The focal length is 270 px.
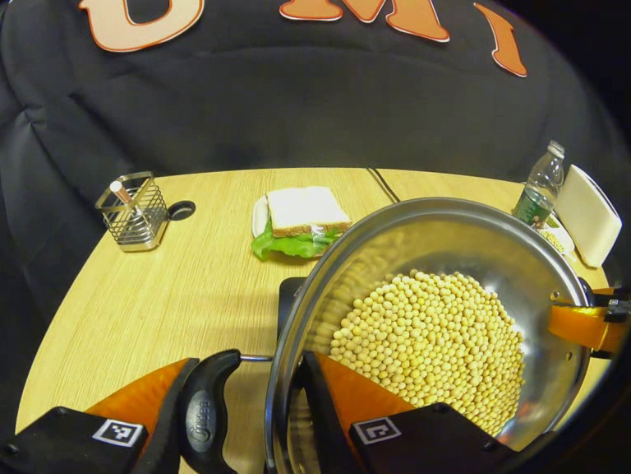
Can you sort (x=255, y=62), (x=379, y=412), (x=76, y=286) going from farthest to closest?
(x=255, y=62) → (x=76, y=286) → (x=379, y=412)

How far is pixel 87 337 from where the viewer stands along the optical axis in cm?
21.8

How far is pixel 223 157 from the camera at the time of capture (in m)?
0.506

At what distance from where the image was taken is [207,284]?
313mm

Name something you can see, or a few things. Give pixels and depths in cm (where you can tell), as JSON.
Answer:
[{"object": "plate", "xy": [260, 217]}, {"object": "steel pot", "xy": [441, 242], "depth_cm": 19.9}, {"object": "wire basket", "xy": [133, 214]}]

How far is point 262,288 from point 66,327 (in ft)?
0.967

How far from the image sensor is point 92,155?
0.434 meters

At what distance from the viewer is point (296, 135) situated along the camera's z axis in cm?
48.6

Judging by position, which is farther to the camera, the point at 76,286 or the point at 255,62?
the point at 255,62

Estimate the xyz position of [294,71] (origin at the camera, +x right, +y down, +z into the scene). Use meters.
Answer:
(-0.012, -0.337, 0.387)

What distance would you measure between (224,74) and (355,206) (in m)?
0.361

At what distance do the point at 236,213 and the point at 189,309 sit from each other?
0.208 meters

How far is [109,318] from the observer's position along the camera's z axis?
0.811ft

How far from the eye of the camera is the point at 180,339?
249mm

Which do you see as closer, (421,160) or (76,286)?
(76,286)

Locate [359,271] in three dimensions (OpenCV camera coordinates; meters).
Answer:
(0.031, 0.026, 0.177)

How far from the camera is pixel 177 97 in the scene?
0.393 meters

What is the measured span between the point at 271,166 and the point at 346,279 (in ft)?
1.405
